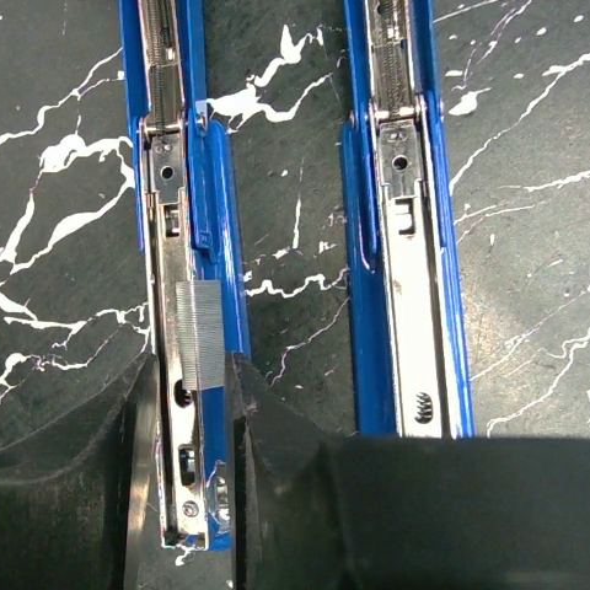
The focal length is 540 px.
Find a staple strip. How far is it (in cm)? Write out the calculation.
Position in the image: (198, 333)
Edge pixels: (197, 281), (203, 390)
Apparent size = √((203 − 197)² + (390 − 281)²) = 109 px
Physical size ≈ 3.3 cm
Depth = focal length × physical size / apparent size = 540 × 3.3 / 109 = 16.3 cm
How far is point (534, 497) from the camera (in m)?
0.03
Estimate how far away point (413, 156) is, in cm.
15.3
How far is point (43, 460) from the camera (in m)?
0.07
